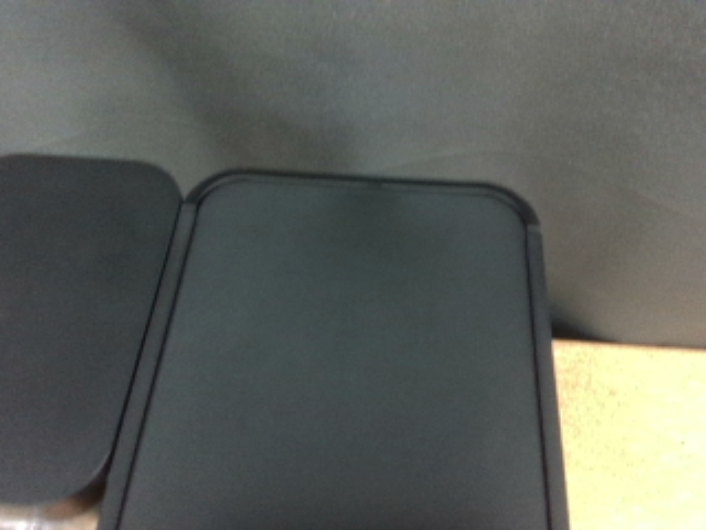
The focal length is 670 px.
Between the surface at x=131, y=47 and the surface at x=279, y=376, which is nearer the lens?
A. the surface at x=131, y=47 B. the surface at x=279, y=376
B. the surface at x=279, y=376

The surface at x=58, y=500 is how far from the camera?
A. 8.8 centimetres B. 17.7 centimetres
B. 17.7 centimetres

Depth reading at the surface at x=321, y=475?
A. 17.9 centimetres B. 8.5 centimetres
A. 17.9 centimetres

